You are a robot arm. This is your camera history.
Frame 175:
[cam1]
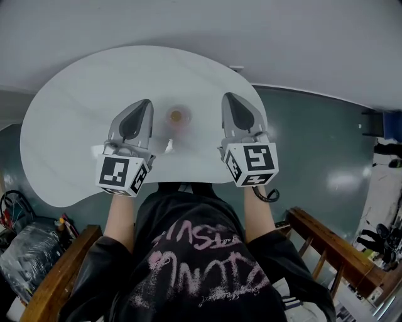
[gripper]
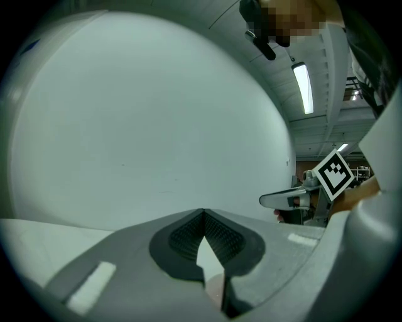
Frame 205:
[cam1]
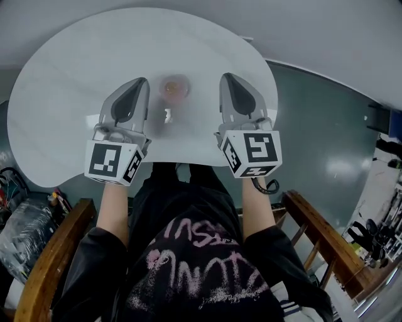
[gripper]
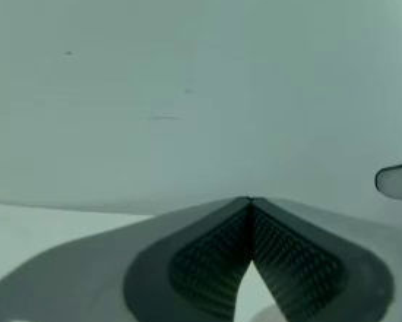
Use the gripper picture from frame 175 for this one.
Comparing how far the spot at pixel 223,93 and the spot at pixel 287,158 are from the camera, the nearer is the spot at pixel 223,93.
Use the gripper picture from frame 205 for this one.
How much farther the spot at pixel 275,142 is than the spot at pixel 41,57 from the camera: 18.7 cm.
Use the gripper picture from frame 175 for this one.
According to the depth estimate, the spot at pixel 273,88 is 111.5 cm from the camera.
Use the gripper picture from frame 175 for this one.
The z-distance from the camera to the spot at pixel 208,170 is 43.3 cm.
